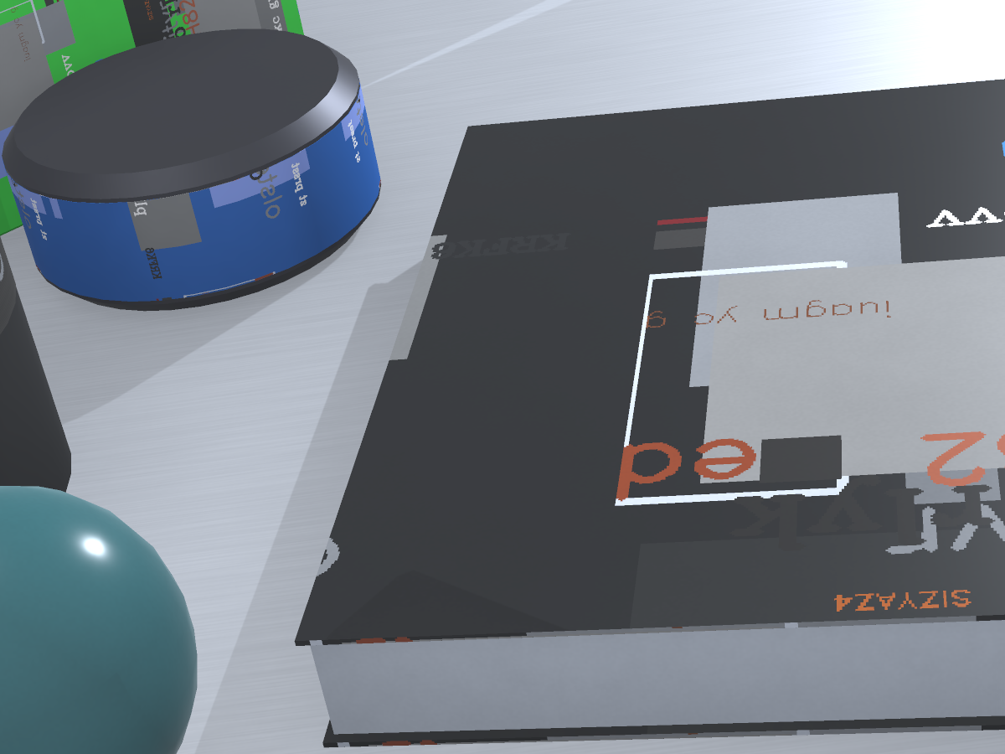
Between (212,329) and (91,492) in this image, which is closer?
(91,492)

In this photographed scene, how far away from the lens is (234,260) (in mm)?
455

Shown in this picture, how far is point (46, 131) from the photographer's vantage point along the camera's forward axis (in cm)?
47.3

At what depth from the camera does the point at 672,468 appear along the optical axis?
0.341 m

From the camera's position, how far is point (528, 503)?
340 millimetres

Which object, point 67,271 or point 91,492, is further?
point 67,271

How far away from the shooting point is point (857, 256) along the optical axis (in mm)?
390

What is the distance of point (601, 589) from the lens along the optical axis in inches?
12.48

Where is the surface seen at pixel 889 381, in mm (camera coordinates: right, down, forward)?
(67, 1, 353)

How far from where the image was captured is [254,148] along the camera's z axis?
1.471 ft

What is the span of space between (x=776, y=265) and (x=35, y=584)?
16.4 centimetres

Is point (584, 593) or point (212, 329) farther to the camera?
point (212, 329)

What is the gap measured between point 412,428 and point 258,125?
119 mm

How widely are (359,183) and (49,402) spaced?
10.1 centimetres

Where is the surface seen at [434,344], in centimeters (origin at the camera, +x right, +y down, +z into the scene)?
(-1.3, -0.6, 38.8)

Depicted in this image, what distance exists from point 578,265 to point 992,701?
133 millimetres

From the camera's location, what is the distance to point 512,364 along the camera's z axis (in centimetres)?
37.8
